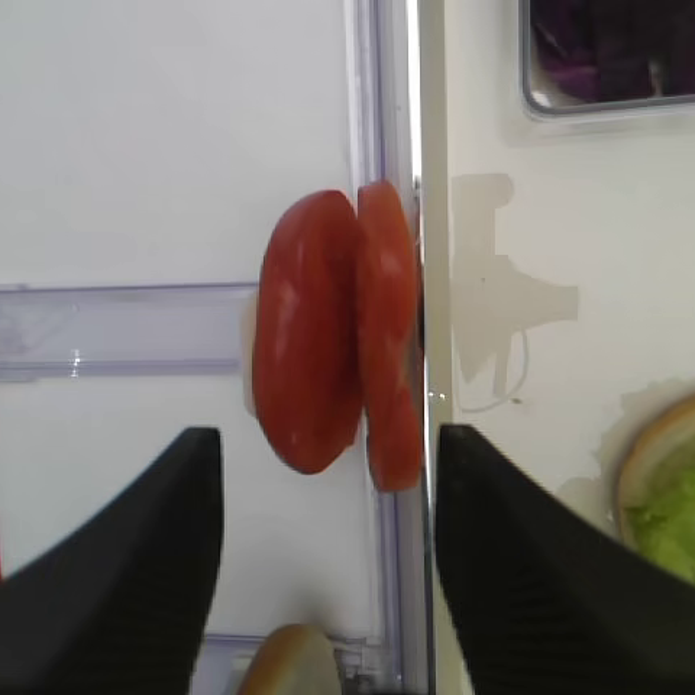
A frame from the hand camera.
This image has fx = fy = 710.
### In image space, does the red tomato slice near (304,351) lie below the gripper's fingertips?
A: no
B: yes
A

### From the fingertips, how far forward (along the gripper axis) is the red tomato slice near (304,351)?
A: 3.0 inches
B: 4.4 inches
A

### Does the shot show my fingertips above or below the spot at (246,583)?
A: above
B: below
A

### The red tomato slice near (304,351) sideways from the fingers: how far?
0.2 inches to the left

